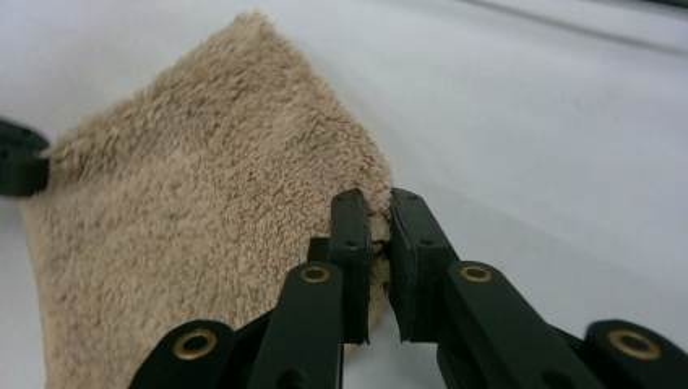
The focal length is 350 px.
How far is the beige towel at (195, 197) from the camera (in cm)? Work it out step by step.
True size ≈ 12.2 cm
Opposite edges: (39, 294), (342, 108)
Size in pixels = sqrt((342 - 39)^2 + (294 - 108)^2) = 356 px
Depth = focal length * true size / size in pixels = 350 * 12.2 / 356 = 12.0 cm
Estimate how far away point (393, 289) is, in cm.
8.8
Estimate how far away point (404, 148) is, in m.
0.146
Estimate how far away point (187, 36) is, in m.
0.209
